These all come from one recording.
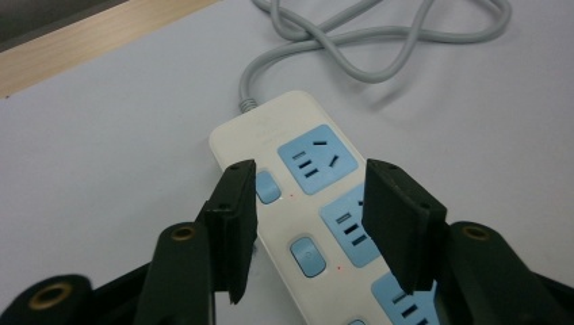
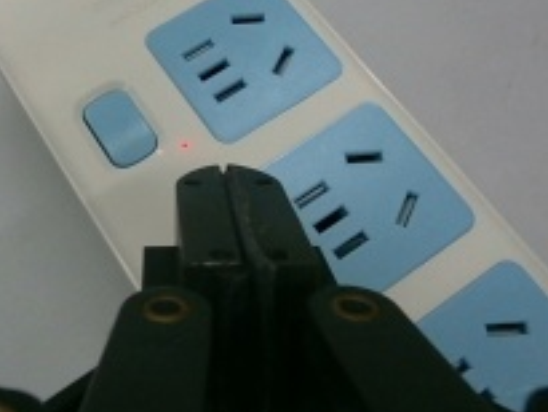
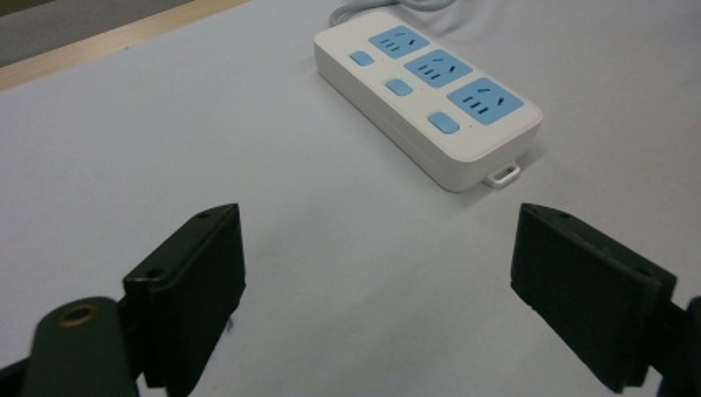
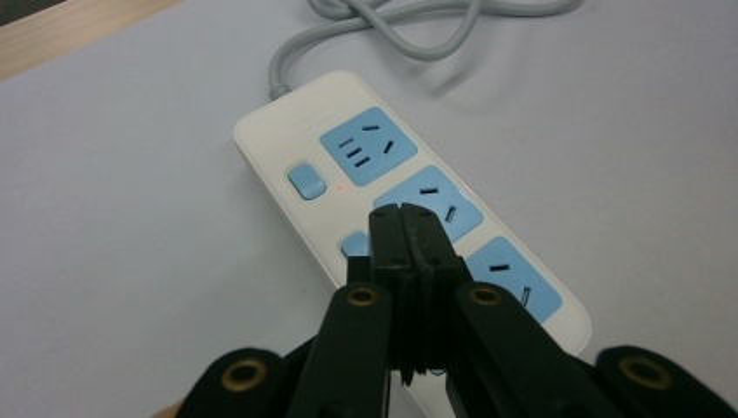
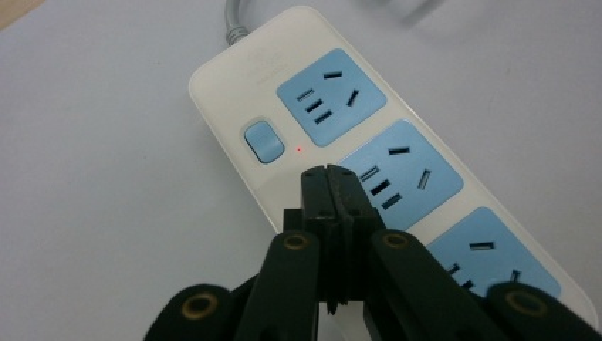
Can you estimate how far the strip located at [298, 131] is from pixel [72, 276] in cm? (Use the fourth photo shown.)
12.5
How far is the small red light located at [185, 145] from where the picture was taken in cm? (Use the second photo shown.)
12.4
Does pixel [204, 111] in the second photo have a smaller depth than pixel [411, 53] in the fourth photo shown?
Yes.
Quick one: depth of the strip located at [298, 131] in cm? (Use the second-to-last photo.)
17.7
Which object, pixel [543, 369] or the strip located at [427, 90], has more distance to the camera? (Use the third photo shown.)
strip located at [427, 90]
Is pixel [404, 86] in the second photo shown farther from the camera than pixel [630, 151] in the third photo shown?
No.
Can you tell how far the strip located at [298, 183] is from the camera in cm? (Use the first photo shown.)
15.7
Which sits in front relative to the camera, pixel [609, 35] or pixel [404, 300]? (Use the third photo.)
pixel [404, 300]
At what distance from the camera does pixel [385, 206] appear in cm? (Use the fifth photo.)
11.0
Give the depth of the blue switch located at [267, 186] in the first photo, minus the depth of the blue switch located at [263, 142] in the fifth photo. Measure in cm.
3.2
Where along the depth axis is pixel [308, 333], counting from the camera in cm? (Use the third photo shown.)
16.7
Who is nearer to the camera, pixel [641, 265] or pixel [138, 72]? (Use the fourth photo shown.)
pixel [641, 265]
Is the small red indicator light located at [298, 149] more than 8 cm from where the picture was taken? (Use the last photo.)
Yes.
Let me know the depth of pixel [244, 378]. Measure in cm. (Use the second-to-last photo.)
5.7
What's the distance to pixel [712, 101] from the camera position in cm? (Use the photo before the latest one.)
22.4
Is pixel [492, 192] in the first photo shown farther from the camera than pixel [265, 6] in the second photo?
Yes.
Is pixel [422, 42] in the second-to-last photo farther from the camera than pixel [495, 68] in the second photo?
Yes.
